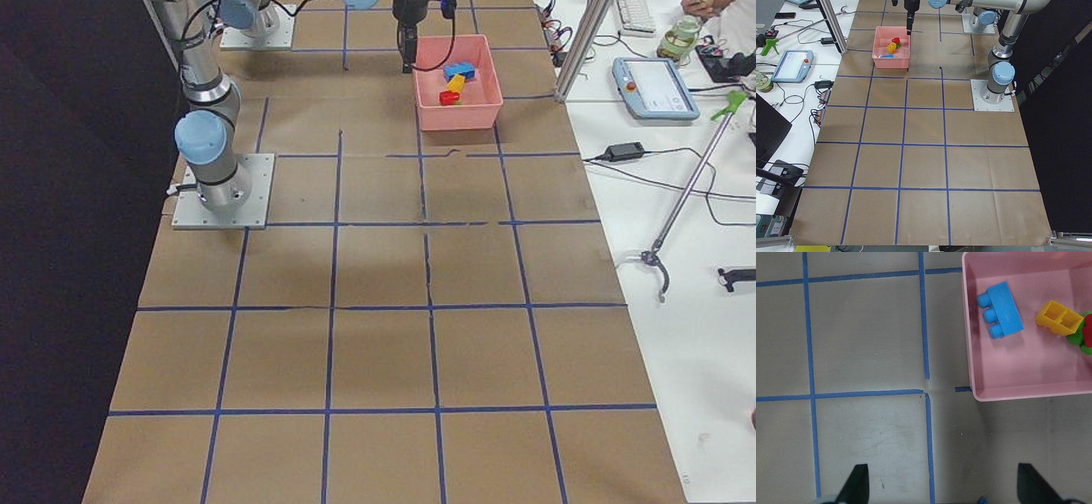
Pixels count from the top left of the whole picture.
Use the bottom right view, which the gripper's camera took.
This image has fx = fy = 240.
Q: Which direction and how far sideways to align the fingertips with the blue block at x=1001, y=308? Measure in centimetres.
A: Right by 12.4 centimeters.
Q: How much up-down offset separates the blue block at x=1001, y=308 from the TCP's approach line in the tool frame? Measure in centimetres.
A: Up by 15.3 centimeters.
